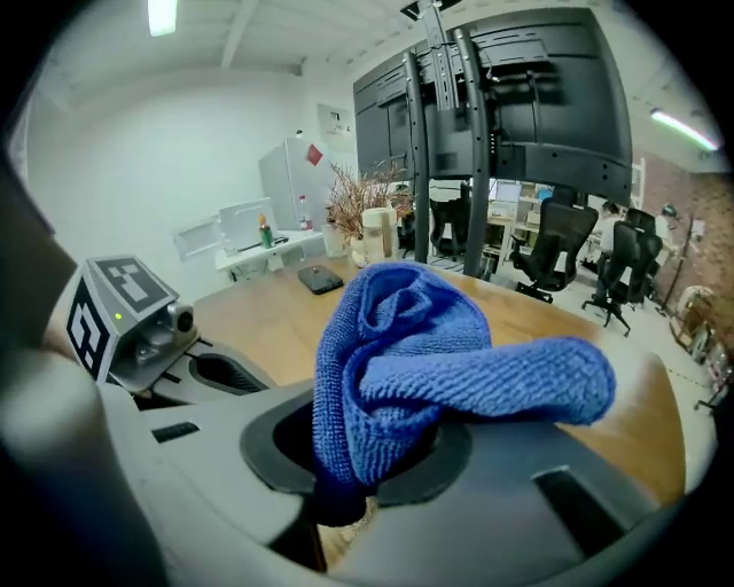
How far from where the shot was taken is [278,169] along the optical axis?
3.969 ft

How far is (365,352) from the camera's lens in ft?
0.25

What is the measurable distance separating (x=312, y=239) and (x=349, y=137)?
1863 millimetres

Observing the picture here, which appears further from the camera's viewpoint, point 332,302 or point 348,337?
point 332,302

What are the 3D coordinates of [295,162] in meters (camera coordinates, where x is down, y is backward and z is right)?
(-1.055, -1.156, -0.556)

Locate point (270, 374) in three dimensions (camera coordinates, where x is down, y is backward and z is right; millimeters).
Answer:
(108, -199, -123)

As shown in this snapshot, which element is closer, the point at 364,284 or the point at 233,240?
the point at 364,284

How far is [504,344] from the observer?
20.0 cm

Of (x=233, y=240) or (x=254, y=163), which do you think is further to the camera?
(x=254, y=163)

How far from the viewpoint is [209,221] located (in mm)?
945

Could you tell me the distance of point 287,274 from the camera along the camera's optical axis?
1.617 feet

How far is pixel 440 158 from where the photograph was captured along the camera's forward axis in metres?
0.51

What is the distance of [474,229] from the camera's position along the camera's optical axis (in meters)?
0.45

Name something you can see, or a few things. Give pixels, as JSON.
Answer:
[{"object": "cloth", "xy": [424, 368]}]

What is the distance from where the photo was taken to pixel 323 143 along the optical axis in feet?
4.12

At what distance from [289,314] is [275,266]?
2.361ft

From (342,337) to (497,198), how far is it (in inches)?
107.27

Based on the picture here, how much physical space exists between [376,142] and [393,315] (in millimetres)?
999
